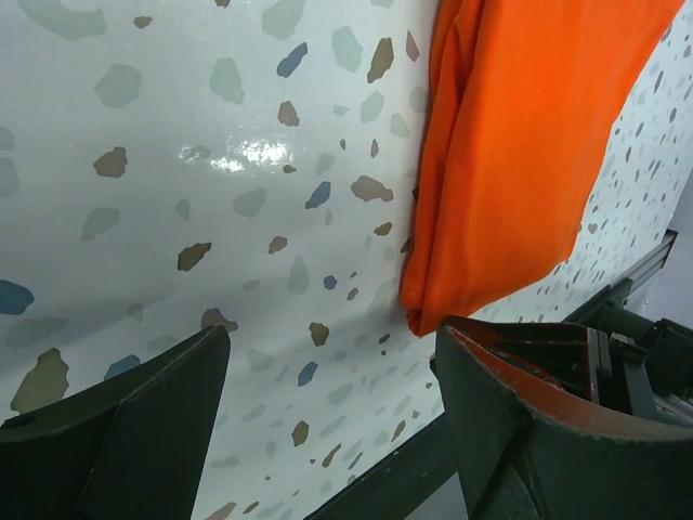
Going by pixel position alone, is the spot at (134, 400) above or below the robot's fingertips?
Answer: below
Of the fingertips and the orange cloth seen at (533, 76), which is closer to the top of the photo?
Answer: the orange cloth seen at (533, 76)
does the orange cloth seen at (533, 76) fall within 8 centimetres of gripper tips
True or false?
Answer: false
